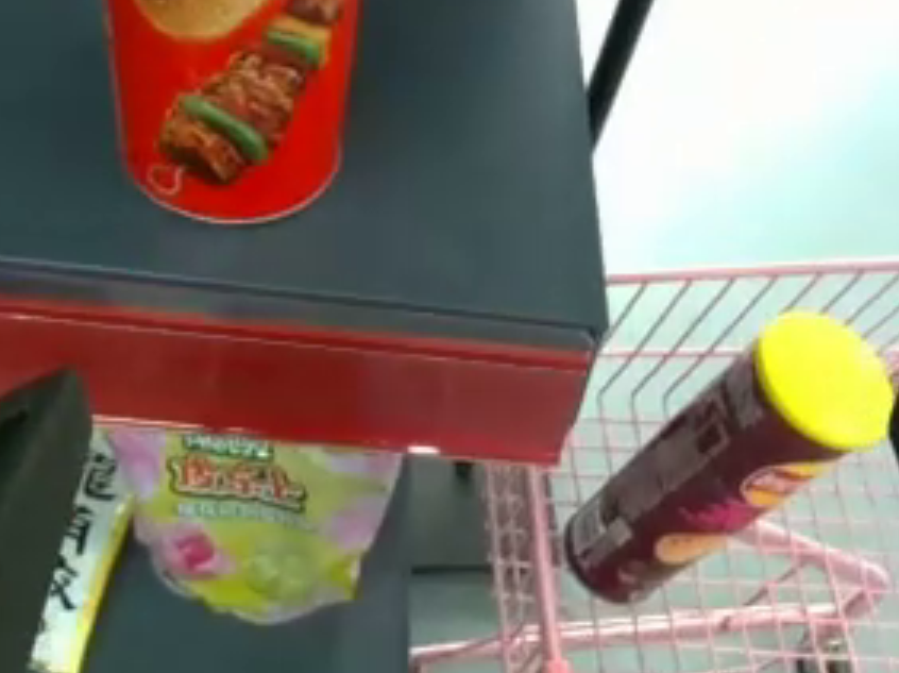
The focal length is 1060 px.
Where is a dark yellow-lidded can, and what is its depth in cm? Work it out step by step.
Location: (722, 464)
Edge pixels: (688, 405), (760, 515)
Apparent size = √((760 - 688)² + (515 - 405)²) = 131 px
True size ≈ 6.3 cm
Distance from the camera = focal length · true size / apparent size = 1060 · 6.3 / 131 = 51.0 cm
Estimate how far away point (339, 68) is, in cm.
27.2
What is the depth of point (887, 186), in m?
1.86
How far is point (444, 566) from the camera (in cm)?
125.3
